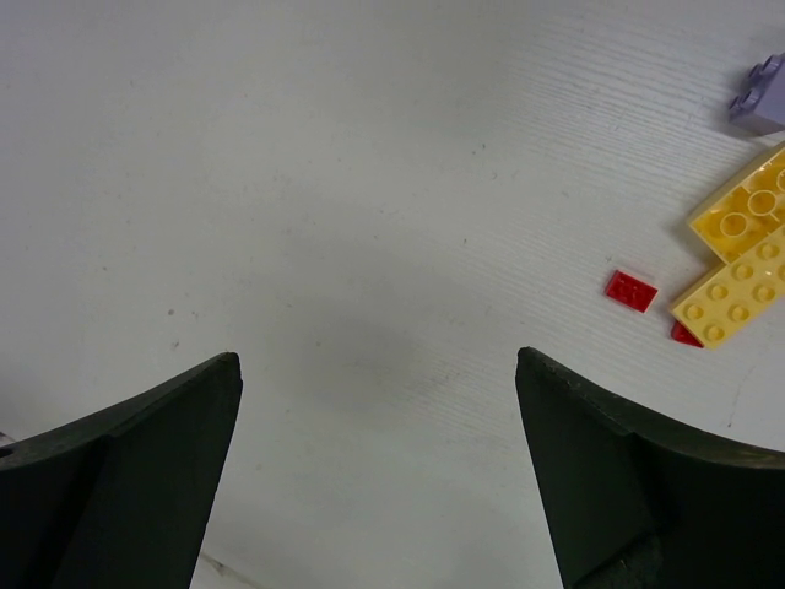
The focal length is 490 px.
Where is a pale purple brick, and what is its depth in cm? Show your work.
Location: (763, 98)
Opposite edges: (756, 65), (756, 131)
Size in the image = 131 - 65 = 66 px
Physical size: about 3.2 cm
Depth = focal length * physical size / size in the image = 490 * 3.2 / 66 = 23.8 cm
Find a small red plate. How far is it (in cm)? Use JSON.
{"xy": [631, 290], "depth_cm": 28.3}
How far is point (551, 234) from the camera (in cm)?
29.5
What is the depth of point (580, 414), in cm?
9.7
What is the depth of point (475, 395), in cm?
33.0
